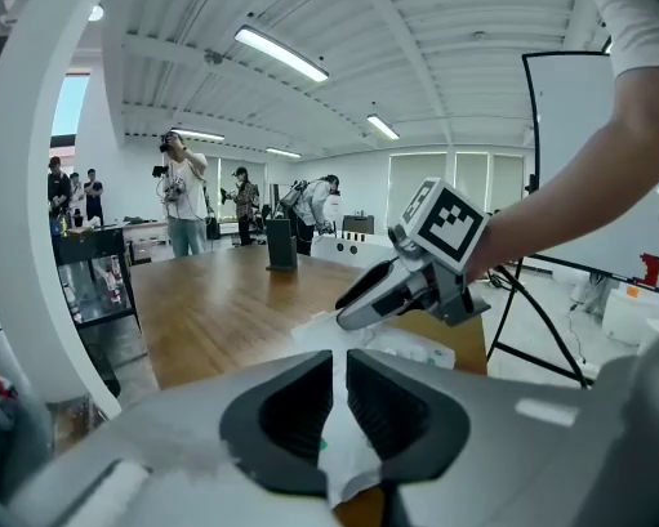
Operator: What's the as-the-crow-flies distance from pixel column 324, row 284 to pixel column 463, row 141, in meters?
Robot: approximately 4.786 m
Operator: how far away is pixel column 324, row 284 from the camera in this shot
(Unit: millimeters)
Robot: approximately 521 mm
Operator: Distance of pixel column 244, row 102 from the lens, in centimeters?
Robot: approximately 266.0 cm
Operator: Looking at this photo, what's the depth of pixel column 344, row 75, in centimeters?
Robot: approximately 196.0 cm
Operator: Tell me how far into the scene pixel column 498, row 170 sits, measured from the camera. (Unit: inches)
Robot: approximately 120.7 in
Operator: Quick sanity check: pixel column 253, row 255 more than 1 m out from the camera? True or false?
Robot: false
